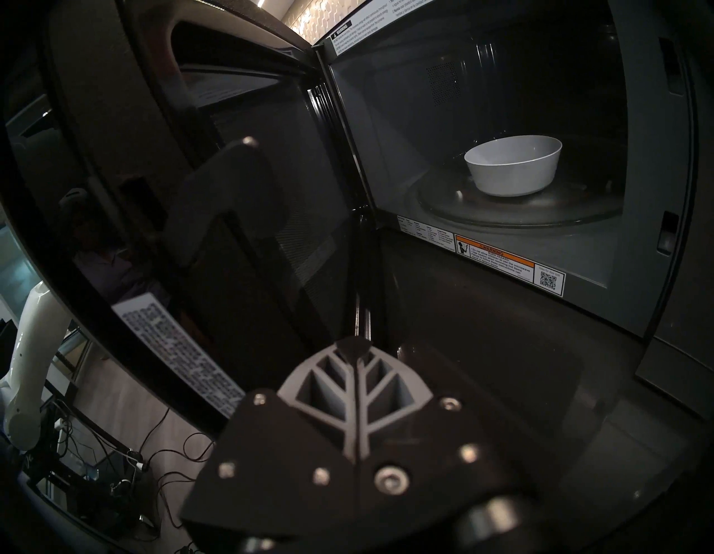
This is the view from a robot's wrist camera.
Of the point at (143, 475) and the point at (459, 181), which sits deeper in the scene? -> The point at (143, 475).
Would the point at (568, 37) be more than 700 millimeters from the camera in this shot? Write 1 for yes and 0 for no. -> 0
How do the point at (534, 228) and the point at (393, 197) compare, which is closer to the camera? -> The point at (534, 228).
